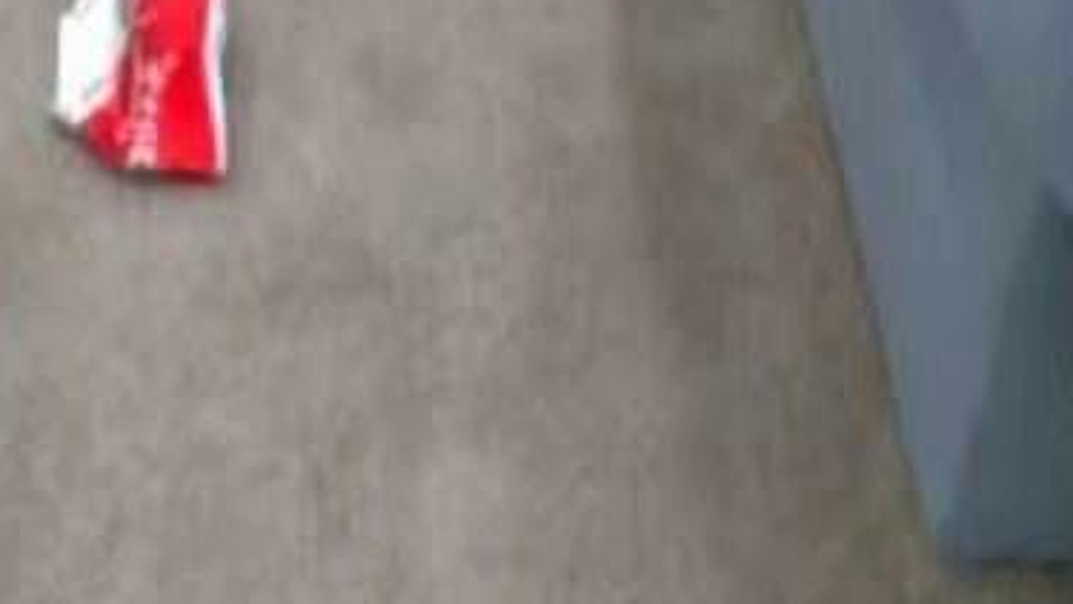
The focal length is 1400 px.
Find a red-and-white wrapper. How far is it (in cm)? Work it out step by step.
Location: (150, 15)
Opposite edges: (58, 45), (224, 45)
Size in the image = 224 - 58 = 166 px
Physical size ~ 9.8 cm
Depth = focal length * physical size / size in the image = 1400 * 9.8 / 166 = 82.7 cm
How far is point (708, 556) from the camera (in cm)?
64.2
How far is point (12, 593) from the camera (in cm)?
63.7
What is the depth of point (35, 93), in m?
0.833
